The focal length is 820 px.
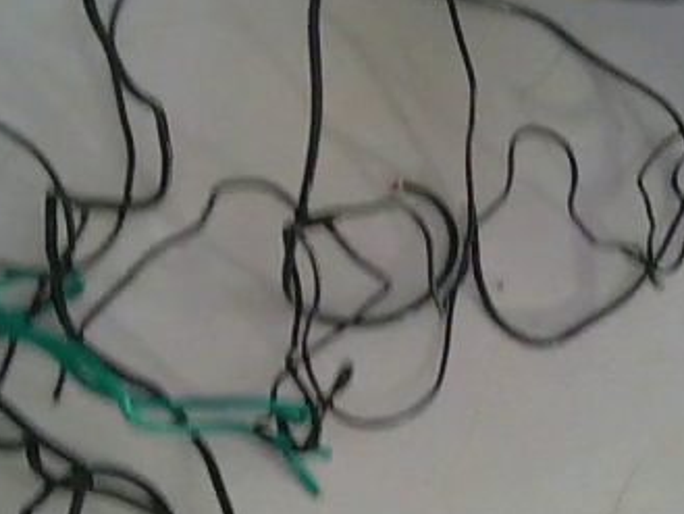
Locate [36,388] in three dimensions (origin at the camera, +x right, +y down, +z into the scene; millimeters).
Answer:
(-75, 32, 201)

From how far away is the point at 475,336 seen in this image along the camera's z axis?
25.5 cm

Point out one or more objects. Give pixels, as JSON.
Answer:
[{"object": "green strand", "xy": [136, 396]}]

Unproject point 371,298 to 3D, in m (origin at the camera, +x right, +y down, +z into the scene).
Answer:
(0.009, 0.013, 0.243)

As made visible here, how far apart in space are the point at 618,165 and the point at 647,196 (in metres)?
0.017

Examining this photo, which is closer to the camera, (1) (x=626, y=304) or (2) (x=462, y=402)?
(2) (x=462, y=402)

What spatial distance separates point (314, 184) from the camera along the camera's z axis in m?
0.244

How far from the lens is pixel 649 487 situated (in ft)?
0.886

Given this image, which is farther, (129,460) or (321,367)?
(321,367)

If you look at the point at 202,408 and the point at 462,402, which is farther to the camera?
the point at 462,402

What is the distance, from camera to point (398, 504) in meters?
0.232

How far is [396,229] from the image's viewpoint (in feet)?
0.827

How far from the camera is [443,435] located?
243 millimetres

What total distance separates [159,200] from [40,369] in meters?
0.054

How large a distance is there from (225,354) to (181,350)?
0.012 m

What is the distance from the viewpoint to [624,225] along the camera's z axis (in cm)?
29.1

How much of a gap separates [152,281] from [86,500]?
0.189ft

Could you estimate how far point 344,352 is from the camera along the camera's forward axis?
236mm
